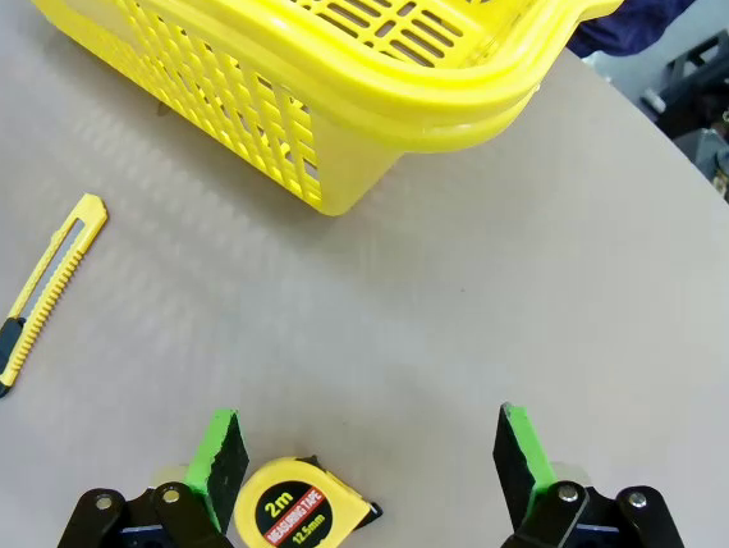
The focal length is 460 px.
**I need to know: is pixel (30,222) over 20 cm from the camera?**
Yes

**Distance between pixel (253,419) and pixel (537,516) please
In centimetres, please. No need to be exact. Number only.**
19

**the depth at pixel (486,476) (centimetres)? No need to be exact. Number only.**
25

